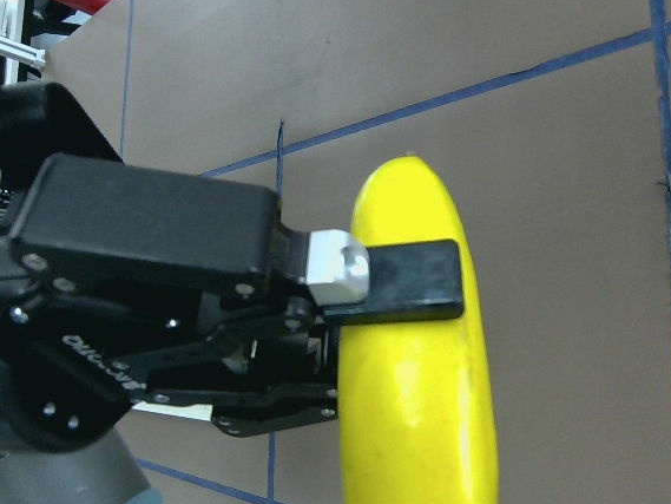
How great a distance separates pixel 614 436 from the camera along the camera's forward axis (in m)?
0.372

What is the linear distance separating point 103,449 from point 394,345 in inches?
6.59

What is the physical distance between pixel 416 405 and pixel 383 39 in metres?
0.482

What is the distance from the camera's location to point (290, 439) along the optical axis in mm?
582

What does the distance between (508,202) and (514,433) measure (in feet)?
0.602

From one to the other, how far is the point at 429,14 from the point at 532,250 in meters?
0.254

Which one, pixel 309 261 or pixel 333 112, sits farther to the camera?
pixel 333 112

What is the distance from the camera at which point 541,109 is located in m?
0.436

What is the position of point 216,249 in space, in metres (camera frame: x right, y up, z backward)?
(-0.031, 0.001, -0.142)

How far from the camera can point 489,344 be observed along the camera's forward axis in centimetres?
44.3

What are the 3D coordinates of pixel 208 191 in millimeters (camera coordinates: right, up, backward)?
(-34, 16, -148)

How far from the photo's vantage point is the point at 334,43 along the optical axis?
0.609 metres

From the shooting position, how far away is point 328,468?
54.2 centimetres

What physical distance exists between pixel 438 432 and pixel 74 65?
3.918 ft

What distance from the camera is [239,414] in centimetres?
22.1

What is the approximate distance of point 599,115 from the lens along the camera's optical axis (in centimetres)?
40.6

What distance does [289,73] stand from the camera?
65.6 centimetres

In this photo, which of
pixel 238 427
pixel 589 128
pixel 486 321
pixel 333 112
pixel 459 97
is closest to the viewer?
pixel 238 427

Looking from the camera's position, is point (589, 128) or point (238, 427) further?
point (589, 128)

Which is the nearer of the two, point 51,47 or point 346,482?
point 346,482

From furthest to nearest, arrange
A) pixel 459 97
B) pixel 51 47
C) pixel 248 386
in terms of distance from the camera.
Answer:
pixel 51 47 > pixel 459 97 > pixel 248 386

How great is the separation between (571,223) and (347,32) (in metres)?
0.331

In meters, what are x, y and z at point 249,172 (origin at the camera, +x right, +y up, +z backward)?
(-0.108, 0.099, -0.686)
